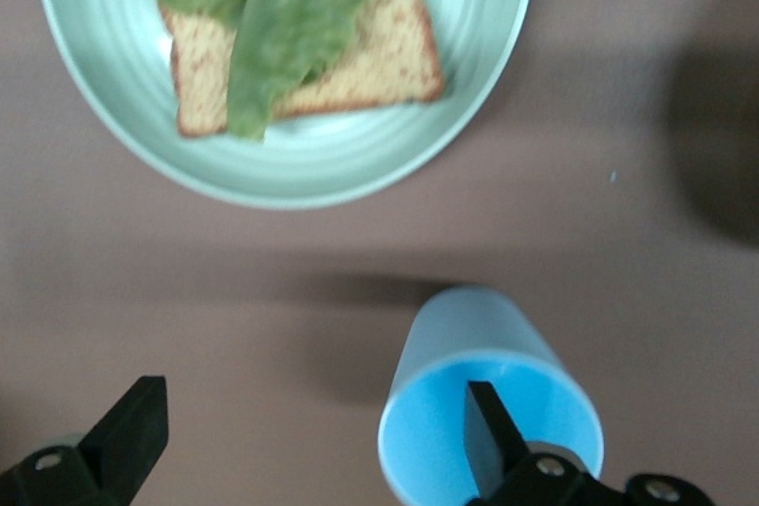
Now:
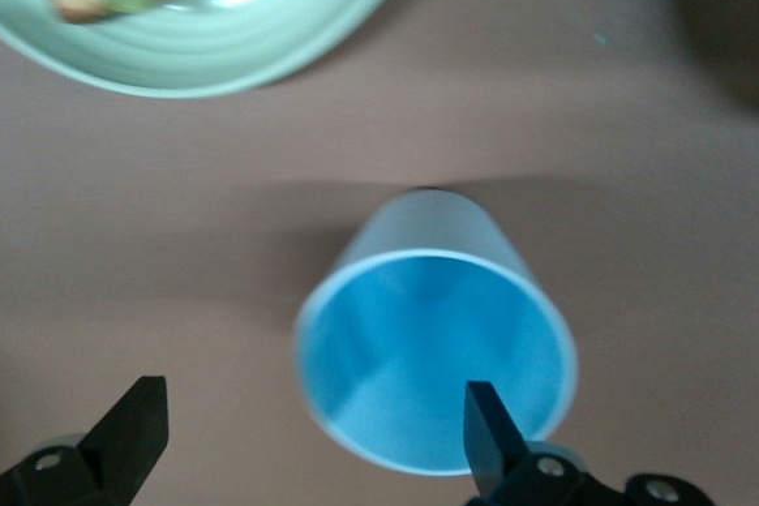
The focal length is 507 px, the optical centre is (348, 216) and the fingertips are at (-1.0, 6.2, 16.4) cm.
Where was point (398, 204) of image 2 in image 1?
[446, 296]
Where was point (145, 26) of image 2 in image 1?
[245, 143]
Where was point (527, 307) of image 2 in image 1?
[558, 392]
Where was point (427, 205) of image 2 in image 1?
[469, 298]
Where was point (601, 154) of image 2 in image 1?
[612, 265]
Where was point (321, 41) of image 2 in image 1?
[399, 172]
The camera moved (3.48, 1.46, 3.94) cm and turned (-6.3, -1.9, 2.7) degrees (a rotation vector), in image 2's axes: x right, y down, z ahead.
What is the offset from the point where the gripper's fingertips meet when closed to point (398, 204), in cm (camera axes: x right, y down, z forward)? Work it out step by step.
Match in image 1: (446, 296)
Lens distortion: small
Corrected for the turn = (446, 296) rotated by (6.3, 1.9, -2.7) degrees = (465, 235)
Parallax in x = 465 - 398 = 67 px
Pixels from centre = 465 - 348 = 117 px
Depth = (focal length * move right - pixels from centre * move ahead) / parallax = (507 * 3.48 - 117 * 3.94) / 67 = (1764.36 - 460.98) / 67 = 1303.38 / 67 = 19.5 cm
Right of the camera = (x - centre x) * depth / focal length = (398 - 348) * 19.5 / 507 = 1.9 cm
Down from the camera = (y - centre y) * depth / focal length = (204 - 216) * 19.5 / 507 = -0.5 cm
From the fingertips = (right, down, depth) - fingertips = (1.9, -0.5, 19.5) - (-1.0, 6.2, 16.4) = (2.9, -6.7, 3.1) cm
Would closing now pinch that exact spot? no
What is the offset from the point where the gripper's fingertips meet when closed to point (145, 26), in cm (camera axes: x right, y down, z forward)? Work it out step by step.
Match in image 1: (245, 143)
Lens distortion: small
Corrected for the turn = (245, 143) rotated by (6.3, 1.9, -2.7) degrees = (256, 90)
Parallax in x = 256 - 145 = 111 px
Pixels from centre = 256 - 348 = -92 px
Depth = (focal length * move right - pixels from centre * move ahead) / parallax = (507 * 3.48 - (-92) * 3.94) / 111 = (1764.36 - (-362.48)) / 111 = 2126.84 / 111 = 19.2 cm
Right of the camera = (x - centre x) * depth / focal length = (145 - 348) * 19.2 / 507 = -7.7 cm
Down from the camera = (y - centre y) * depth / focal length = (26 - 216) * 19.2 / 507 = -7.2 cm
From the fingertips = (right, down, depth) - fingertips = (-7.7, -7.2, 19.2) - (-1.0, 6.2, 16.4) = (-6.7, -13.4, 2.8) cm
Would closing now pinch that exact spot? no
